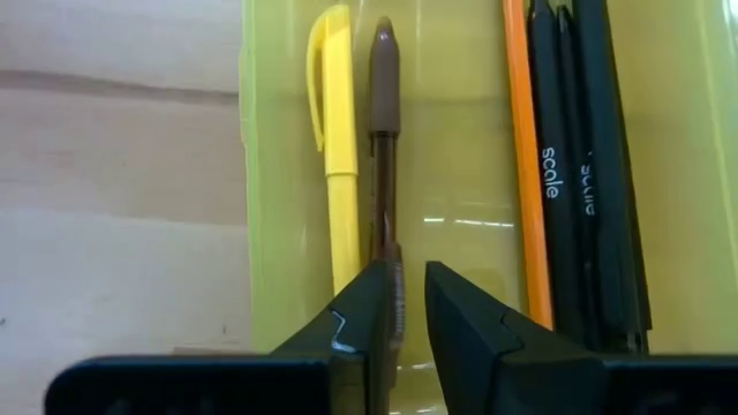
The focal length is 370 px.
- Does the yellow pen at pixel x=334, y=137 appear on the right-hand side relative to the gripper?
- No
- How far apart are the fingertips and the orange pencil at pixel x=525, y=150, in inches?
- Approximately 2.7 in
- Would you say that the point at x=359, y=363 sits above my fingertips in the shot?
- No
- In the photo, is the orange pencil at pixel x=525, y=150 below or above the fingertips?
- Above
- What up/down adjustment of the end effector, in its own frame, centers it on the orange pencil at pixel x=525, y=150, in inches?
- Up 1.2 in
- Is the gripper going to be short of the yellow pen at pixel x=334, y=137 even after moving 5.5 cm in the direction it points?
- No
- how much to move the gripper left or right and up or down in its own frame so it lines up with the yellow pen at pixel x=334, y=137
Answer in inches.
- Left 0.9 in and up 1.4 in
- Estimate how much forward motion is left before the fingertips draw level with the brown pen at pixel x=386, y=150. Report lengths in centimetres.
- Approximately 3.4 cm
